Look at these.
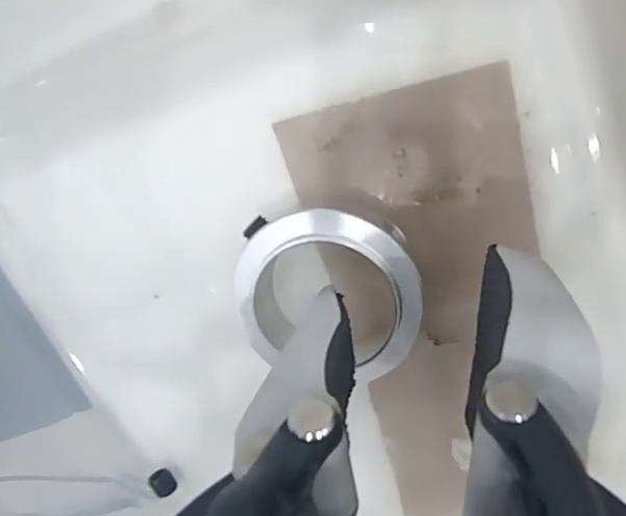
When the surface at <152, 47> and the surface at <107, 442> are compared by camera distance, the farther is the surface at <107, 442>.
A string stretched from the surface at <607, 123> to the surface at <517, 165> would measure 0.9 in.
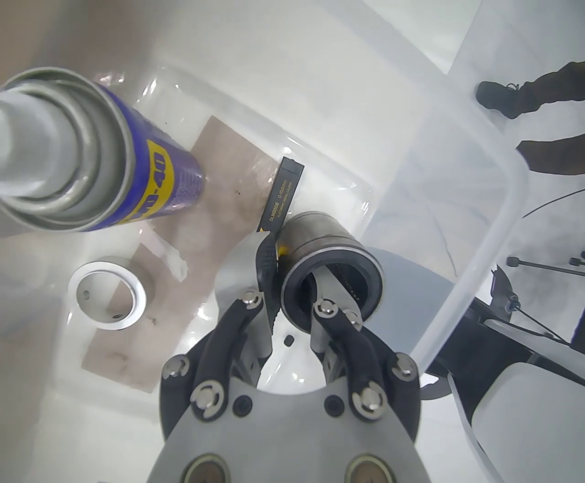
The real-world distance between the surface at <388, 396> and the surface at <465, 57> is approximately 54.8 in.
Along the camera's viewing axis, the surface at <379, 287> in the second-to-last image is 5.3 in out.
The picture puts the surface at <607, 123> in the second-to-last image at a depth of 4.3 in.
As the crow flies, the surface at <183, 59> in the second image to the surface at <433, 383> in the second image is 40.4 in.
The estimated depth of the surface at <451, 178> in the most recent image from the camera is 7.2 in.
